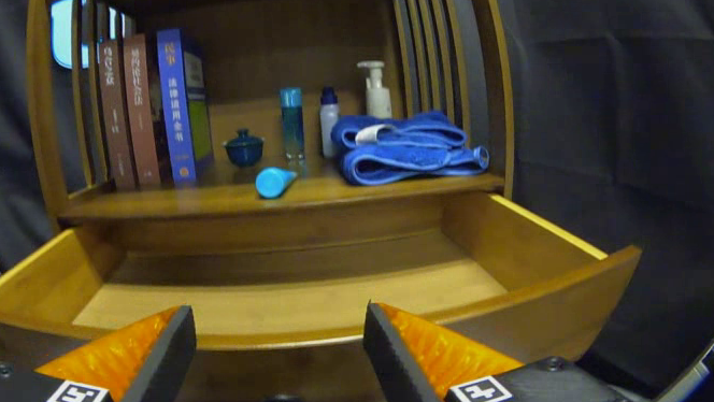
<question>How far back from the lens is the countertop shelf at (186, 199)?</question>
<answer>The countertop shelf at (186, 199) appears at a camera distance of 37.7 cm.</answer>
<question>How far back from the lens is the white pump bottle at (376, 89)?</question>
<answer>The white pump bottle at (376, 89) appears at a camera distance of 59.7 cm.</answer>
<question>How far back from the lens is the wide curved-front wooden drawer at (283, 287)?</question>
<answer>The wide curved-front wooden drawer at (283, 287) appears at a camera distance of 38.7 cm.</answer>
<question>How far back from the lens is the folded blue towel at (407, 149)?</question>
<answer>The folded blue towel at (407, 149) appears at a camera distance of 38.3 cm.</answer>
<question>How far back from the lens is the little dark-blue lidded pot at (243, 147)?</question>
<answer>The little dark-blue lidded pot at (243, 147) appears at a camera distance of 54.9 cm.</answer>
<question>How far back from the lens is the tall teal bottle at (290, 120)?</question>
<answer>The tall teal bottle at (290, 120) appears at a camera distance of 58.4 cm.</answer>
